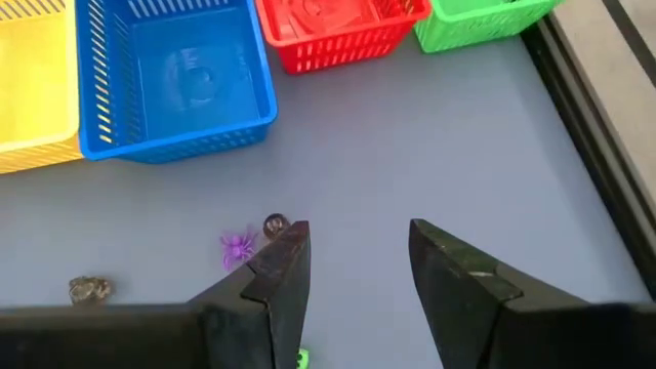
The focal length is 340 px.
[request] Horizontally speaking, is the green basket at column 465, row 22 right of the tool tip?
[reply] Yes
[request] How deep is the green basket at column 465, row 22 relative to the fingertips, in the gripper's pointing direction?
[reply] 161mm ahead.
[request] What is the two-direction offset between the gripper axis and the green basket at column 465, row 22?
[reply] Move 87mm right and 81mm up.
